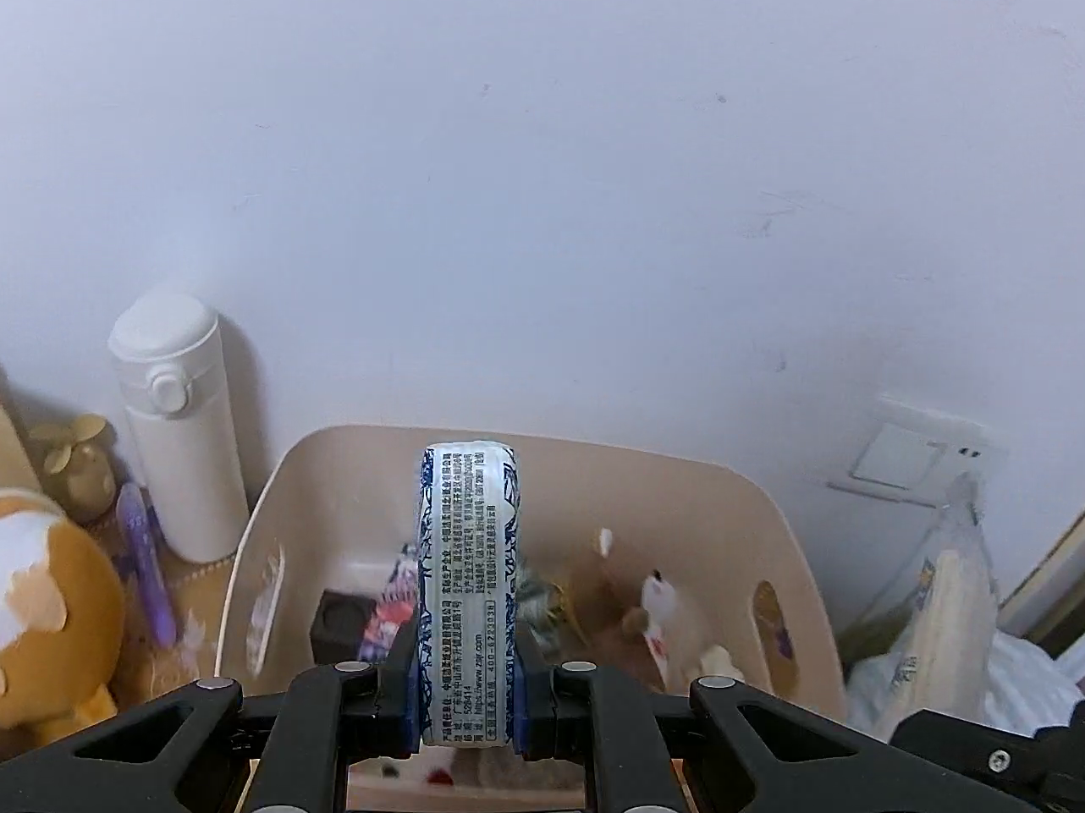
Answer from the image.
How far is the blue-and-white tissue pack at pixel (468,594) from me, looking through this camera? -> 13 centimeters
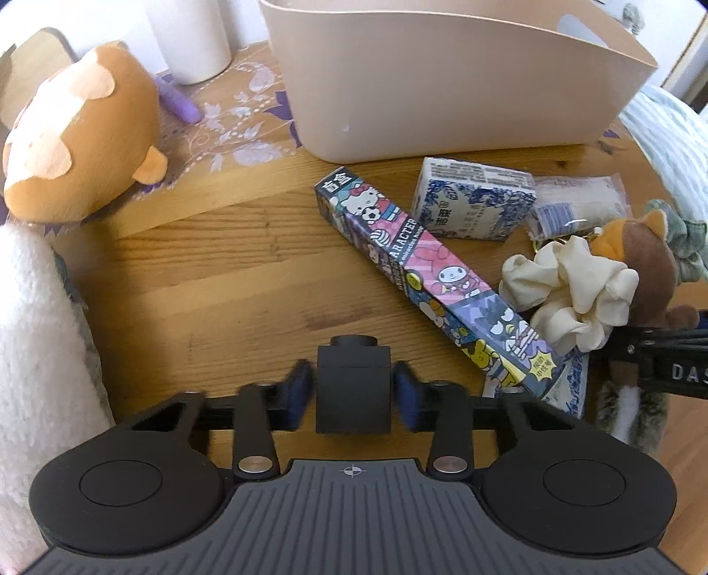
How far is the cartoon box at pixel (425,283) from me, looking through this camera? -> 15 centimeters
